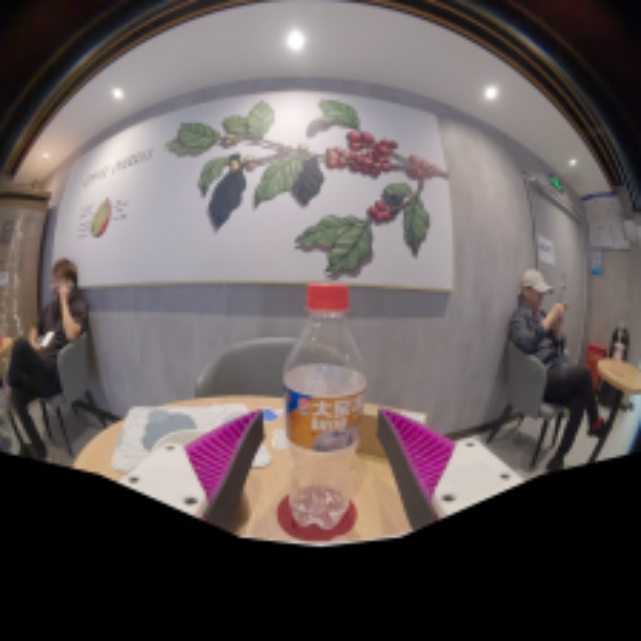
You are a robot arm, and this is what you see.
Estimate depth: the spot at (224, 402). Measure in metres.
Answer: 0.50 metres
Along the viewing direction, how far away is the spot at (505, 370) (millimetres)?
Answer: 1440 millimetres
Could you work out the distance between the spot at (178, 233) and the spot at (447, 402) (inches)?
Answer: 74 inches
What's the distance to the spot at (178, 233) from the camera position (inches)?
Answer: 44 inches
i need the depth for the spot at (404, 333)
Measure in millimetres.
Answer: 1319 millimetres
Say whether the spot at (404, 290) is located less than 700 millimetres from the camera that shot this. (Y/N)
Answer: N
